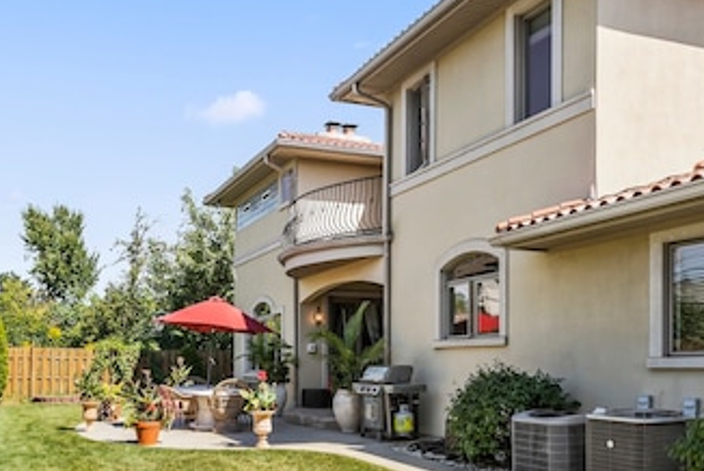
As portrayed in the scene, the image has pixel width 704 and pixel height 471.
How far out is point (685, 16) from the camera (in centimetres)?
1107

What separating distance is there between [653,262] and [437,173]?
471 centimetres

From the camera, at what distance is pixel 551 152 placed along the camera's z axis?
10965 mm

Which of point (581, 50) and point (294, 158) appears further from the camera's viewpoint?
point (294, 158)

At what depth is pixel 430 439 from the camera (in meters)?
12.9

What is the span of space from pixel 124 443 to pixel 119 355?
471 centimetres

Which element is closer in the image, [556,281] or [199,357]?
[556,281]

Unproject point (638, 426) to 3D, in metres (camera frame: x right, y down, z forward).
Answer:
(2.90, 1.97, 8.36)

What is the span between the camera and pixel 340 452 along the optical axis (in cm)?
1167

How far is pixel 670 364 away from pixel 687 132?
332 centimetres

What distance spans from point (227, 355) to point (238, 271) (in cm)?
288

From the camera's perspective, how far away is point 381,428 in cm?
1328

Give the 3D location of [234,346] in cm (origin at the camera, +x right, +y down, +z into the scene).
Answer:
(-342, 322, 2246)

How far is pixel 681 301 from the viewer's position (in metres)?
9.47

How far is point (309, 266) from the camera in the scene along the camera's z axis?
1689 centimetres

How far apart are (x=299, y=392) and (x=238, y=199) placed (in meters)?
7.76

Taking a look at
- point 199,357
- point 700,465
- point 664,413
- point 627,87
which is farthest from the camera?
point 199,357

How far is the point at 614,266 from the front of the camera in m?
10.2

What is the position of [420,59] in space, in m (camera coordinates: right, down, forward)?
(1.15, -3.07, 14.27)

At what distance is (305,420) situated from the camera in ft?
52.2

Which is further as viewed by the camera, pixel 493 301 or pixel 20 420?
pixel 20 420

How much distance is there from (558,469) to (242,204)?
53.5ft

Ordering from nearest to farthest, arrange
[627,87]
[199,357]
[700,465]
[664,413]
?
[700,465] → [664,413] → [627,87] → [199,357]
